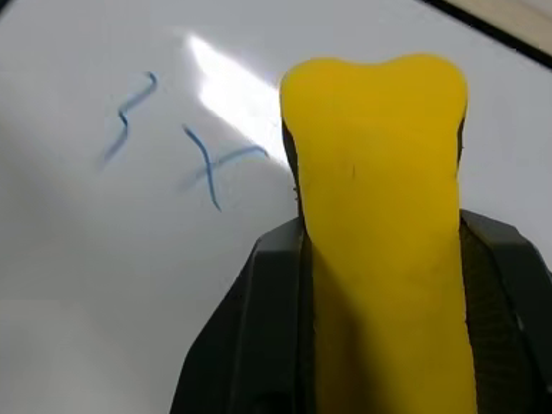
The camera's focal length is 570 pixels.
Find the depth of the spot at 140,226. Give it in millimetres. 199 millimetres
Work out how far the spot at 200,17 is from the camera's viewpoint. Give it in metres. 0.210 metres
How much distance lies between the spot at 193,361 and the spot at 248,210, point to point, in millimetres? 123 millimetres
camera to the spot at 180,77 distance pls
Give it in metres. 0.207 metres
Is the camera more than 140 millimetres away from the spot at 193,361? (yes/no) no
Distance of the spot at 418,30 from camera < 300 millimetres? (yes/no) yes
